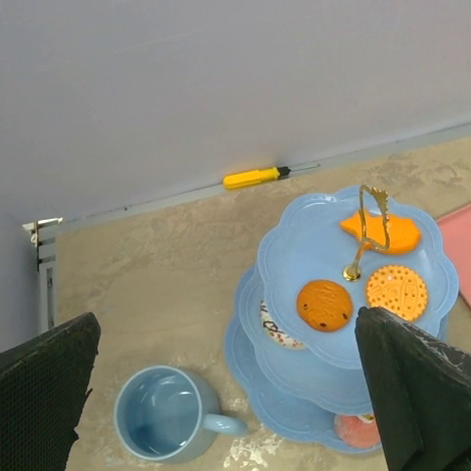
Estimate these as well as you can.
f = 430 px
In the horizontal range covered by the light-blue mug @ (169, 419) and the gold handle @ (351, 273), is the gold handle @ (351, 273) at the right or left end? right
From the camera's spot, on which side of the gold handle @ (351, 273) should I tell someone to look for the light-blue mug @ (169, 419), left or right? left
